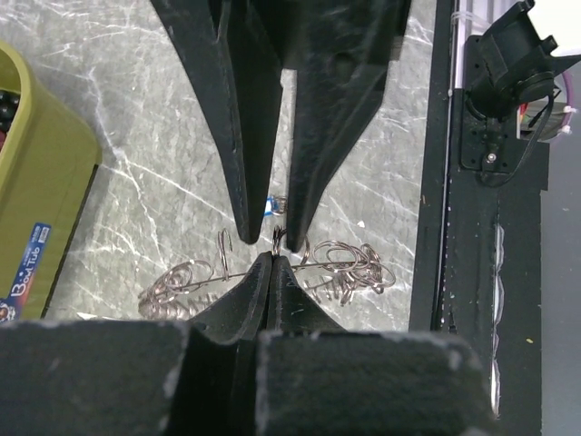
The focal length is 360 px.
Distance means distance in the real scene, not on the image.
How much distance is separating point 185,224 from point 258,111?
0.382 metres

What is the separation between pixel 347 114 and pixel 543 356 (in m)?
0.464

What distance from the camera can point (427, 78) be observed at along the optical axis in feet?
1.647

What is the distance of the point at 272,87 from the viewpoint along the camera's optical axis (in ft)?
0.461

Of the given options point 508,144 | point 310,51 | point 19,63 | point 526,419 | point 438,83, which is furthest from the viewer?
point 438,83

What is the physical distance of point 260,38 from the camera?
4.75 inches

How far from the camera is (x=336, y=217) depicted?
47.2 cm

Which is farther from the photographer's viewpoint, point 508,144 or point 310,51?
point 508,144

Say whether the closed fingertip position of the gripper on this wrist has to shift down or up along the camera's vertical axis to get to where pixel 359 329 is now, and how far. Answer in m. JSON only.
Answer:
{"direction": "down", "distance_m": 0.118}

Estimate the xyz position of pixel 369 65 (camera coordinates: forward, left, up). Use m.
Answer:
(0.095, -0.021, 0.041)

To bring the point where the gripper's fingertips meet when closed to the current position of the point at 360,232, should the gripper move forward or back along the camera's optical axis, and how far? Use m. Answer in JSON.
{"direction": "forward", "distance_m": 0.316}

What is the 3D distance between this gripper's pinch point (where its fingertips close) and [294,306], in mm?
60

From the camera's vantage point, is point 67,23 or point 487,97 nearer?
point 487,97

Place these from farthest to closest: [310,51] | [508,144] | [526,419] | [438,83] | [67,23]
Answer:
[67,23], [438,83], [508,144], [526,419], [310,51]

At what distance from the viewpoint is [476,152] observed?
465mm

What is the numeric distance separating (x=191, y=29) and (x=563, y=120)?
1.787 ft

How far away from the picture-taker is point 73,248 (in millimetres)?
491

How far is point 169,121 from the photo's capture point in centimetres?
51.9

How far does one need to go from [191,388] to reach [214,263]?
0.443 m

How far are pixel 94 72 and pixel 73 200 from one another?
221 mm

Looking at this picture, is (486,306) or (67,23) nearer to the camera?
(486,306)

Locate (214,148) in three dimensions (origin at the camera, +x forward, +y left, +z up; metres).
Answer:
(0.505, 0.106, 0.102)

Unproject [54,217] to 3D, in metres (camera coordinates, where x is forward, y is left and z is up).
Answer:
(0.433, 0.288, 0.003)

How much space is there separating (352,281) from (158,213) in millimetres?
279

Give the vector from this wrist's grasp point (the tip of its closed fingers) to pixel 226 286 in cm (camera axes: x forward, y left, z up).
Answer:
(31.6, 7.6, -6.9)

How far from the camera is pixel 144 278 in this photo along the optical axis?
0.475 metres

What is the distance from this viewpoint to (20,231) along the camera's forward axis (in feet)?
1.254
